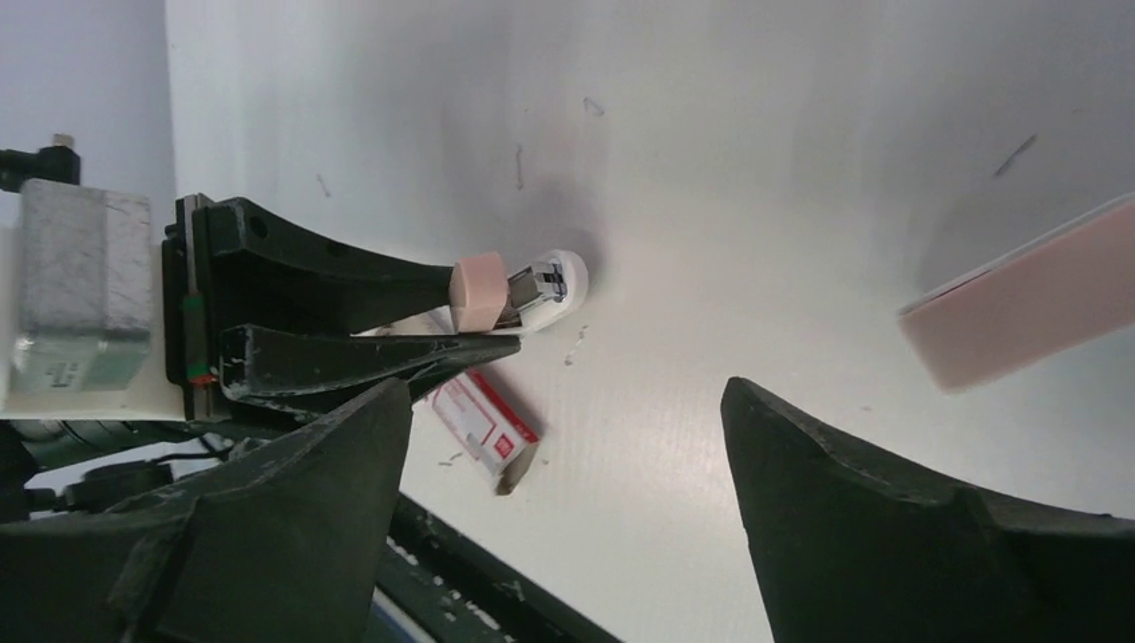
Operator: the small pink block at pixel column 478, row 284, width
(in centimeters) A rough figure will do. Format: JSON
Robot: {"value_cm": 2}
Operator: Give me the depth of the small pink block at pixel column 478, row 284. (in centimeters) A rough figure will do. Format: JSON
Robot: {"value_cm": 22}
